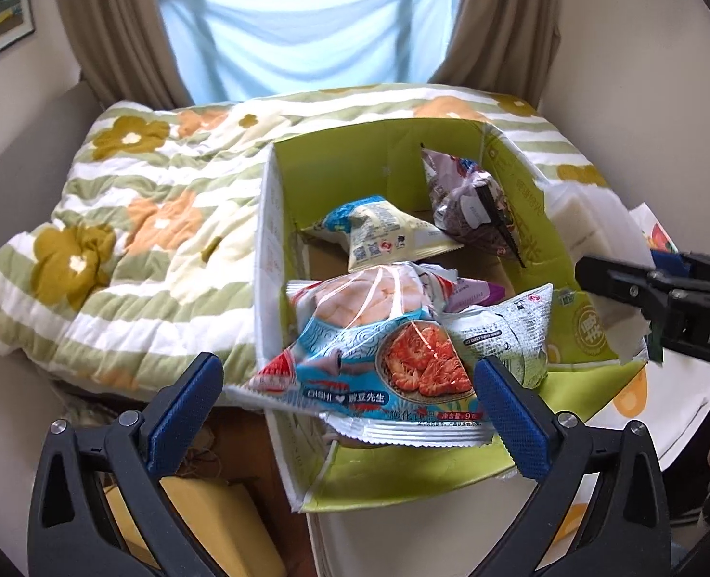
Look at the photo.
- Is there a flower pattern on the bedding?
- Yes, the bedding has large flowers on it.
- From the camera, how far is the point near (504, 329) in meters? Use a full sentence.
- From the lens, the point near (504, 329) is about 0.171m away.
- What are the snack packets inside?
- A green cardboard box
- Depth to the surface at (294, 455), please. Use meters. Use a full sentence.
- From the viewpoint of this photo, the surface at (294, 455) is 0.144m away.
- From where this photo was taken, how far away is the green cardboard box near (398, 151) in meters? Use a full sentence.
- Measured from the camera, the green cardboard box near (398, 151) is 0.307m away.
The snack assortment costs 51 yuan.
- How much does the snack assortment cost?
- 51 yuan
- please estimate depth for the surface at (135, 68)
Use meters. Use a full sentence.
- From where the picture was taken, the surface at (135, 68) is about 0.638m away.
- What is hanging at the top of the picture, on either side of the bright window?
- Brown curtains
